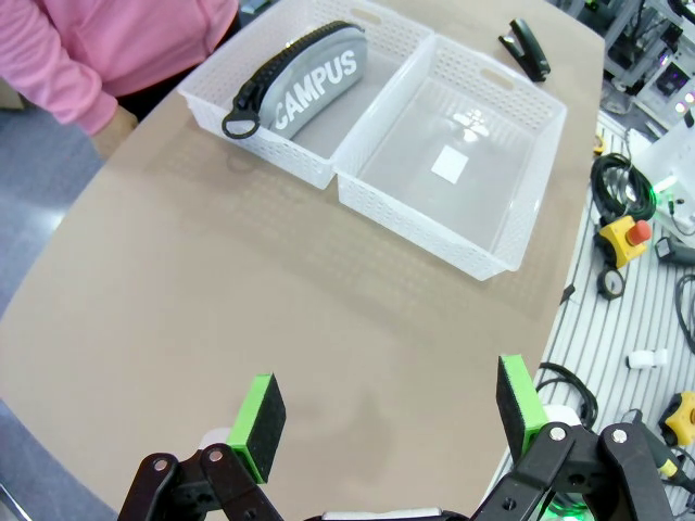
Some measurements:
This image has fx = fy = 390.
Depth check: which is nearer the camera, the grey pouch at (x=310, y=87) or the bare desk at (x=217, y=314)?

I'd say the bare desk.

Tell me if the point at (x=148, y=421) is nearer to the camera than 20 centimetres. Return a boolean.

False

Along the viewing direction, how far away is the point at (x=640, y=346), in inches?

Approximately 22.9 inches.

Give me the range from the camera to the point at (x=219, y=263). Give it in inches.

Maybe 16.3 inches.

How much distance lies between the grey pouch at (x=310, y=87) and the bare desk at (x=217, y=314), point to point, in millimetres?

They're about 296 millimetres apart.

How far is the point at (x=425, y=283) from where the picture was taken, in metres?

0.432 metres from the camera.

